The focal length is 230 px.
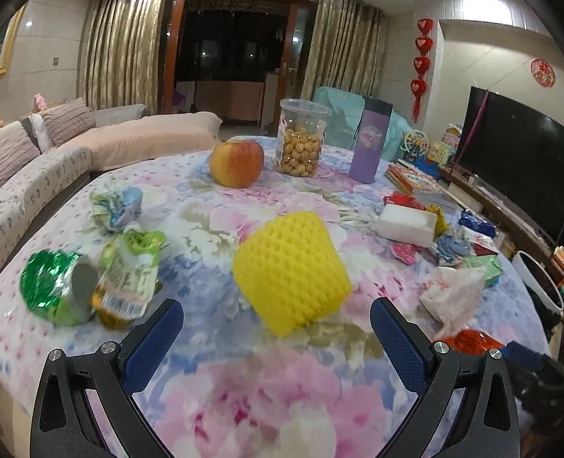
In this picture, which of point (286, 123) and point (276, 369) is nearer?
point (276, 369)

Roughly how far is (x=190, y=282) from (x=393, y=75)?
3.03 meters

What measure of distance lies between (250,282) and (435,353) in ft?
0.39

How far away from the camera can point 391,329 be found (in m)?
0.08

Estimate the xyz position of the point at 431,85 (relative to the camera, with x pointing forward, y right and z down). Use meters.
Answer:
(1.475, 1.428, -1.362)

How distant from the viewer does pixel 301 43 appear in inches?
81.79

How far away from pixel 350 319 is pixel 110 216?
10.65 inches

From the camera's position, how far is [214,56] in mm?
2595

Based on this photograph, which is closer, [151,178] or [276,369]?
[276,369]

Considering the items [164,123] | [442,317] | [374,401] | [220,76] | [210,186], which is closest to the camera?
[374,401]

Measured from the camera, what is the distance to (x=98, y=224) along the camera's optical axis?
0.669 feet

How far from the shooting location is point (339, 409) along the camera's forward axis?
11.5 cm

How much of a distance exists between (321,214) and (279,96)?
8.577ft

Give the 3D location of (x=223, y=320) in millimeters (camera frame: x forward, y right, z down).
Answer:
(166, -46, 73)

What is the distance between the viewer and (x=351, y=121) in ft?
6.00

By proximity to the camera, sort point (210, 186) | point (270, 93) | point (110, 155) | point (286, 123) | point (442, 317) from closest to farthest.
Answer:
point (442, 317) < point (210, 186) < point (286, 123) < point (110, 155) < point (270, 93)

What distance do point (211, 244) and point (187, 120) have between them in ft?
5.84

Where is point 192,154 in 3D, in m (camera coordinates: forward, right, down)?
(0.480, -0.206, -0.173)

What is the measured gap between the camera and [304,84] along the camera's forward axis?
2.19m

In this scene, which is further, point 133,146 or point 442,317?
point 133,146

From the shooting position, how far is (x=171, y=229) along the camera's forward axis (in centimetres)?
24.4

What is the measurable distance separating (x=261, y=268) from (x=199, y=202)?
0.639 feet

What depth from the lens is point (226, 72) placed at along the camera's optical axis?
2.83 meters
